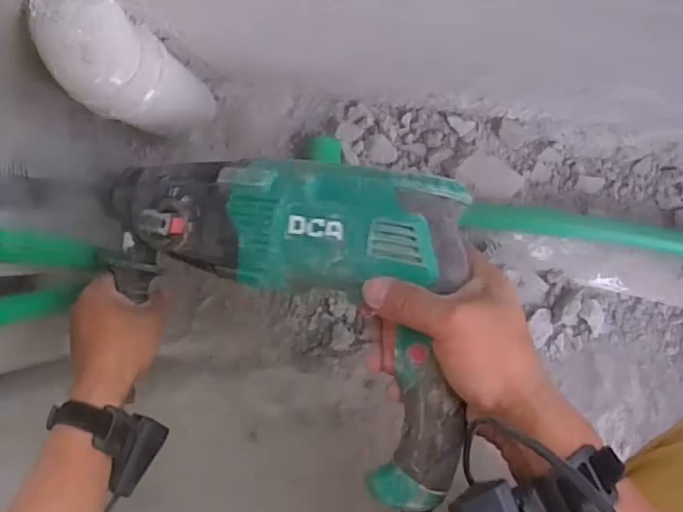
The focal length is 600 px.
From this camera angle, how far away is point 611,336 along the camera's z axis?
2.077 feet

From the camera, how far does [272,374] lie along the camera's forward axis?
0.617m

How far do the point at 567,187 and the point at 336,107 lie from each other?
26.7 centimetres

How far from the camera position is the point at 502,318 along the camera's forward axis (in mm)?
318

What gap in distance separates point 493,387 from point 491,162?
34.3 centimetres

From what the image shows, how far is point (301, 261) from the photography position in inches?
14.85

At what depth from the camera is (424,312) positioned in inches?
12.70

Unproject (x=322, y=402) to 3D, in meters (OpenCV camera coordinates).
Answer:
(-0.018, 0.148, 0.596)

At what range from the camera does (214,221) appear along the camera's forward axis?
1.357 feet

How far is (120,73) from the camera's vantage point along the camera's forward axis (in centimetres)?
40.6

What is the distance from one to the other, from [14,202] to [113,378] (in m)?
0.255

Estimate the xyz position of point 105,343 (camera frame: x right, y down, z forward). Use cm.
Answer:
(-18.0, 6.5, 42.6)

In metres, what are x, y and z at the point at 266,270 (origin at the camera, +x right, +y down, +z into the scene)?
(-0.050, 0.010, 0.394)

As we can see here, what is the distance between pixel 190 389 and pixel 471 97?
0.432 meters

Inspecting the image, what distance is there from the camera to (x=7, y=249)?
0.361 meters

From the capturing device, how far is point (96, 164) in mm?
588
